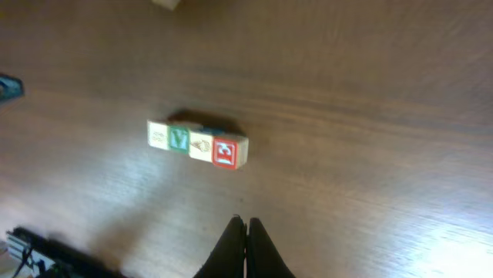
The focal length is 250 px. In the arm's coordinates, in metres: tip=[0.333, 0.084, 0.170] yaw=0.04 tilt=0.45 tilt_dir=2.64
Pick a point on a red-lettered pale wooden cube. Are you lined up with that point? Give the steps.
Red-lettered pale wooden cube: pixel (229, 144)
Going straight down, the gripper lands at: (312, 140)
Error right in the image ≈ -0.078 m
Error up in the image ≈ -0.005 m
Image right, in the arm's axes = (cos(yaw), sin(yaw)) = (cos(0.04), sin(0.04)) = (0.999, 0.040)
Image up, in the arm's axes = (-sin(yaw), cos(yaw)) = (-0.040, 0.999)
Move = error right · image right + error up · image up = -0.078 · (0.999, 0.040) + (-0.005) · (-0.040, 0.999) = (-0.078, -0.008) m
Target = tip + move = (0.333, 0.084) + (-0.078, -0.008) = (0.255, 0.076) m
Distance to move = √((-0.078)² + (-0.008)²) = 0.078 m
Lined up (within 0.02 m)? 0.078 ≥ 0.02, so no
